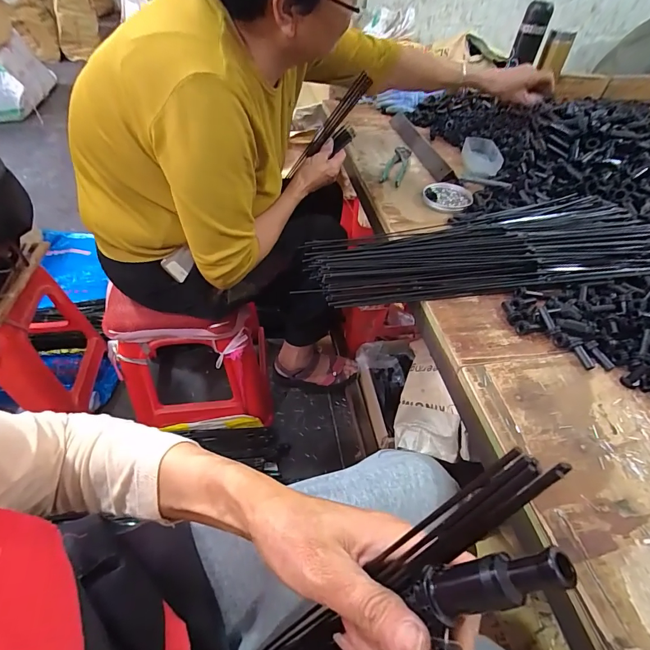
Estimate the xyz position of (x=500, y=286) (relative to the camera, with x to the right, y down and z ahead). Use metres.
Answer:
(0.249, -0.054, 0.547)

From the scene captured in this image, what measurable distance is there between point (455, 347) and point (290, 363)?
0.615 meters

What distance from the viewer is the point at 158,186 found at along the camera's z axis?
610 mm

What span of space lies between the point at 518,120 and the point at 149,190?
785 mm

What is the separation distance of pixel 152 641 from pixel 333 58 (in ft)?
2.796

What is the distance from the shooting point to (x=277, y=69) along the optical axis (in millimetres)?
617

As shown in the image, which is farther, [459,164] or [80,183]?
[459,164]

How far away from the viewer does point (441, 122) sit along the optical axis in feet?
3.039

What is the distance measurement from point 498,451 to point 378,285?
0.250 metres

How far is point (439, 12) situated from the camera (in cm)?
214.4

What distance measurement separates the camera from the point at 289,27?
0.530m

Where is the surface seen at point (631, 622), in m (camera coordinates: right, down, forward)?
(0.233, 0.226, 0.294)

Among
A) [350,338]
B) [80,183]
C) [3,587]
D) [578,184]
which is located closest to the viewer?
[3,587]

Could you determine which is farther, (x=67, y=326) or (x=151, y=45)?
(x=67, y=326)

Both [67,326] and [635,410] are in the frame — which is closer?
[635,410]

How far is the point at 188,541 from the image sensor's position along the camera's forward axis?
1.322 feet

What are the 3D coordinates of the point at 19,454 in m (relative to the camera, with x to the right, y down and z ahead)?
(-0.220, 0.093, 0.278)

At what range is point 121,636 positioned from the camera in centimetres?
33.5

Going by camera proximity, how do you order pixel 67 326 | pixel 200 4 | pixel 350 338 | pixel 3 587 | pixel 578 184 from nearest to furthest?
pixel 3 587, pixel 200 4, pixel 578 184, pixel 350 338, pixel 67 326

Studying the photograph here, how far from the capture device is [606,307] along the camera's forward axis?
0.502 meters

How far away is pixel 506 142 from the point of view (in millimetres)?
811

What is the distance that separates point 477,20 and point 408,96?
1790 mm

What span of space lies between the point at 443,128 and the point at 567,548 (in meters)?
0.873
